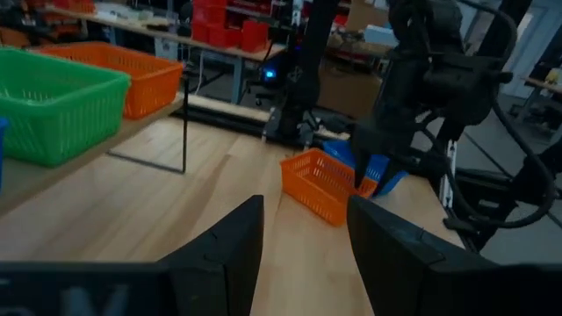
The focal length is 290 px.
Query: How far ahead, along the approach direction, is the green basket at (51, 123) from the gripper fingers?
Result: 0.132m or so.
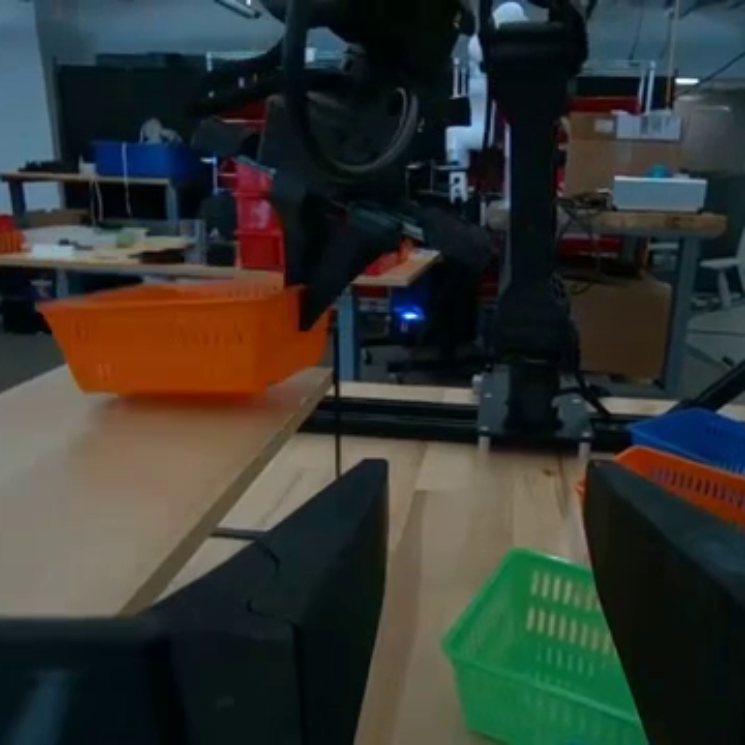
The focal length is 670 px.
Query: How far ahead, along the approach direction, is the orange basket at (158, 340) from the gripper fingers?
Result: 0.274m or so.
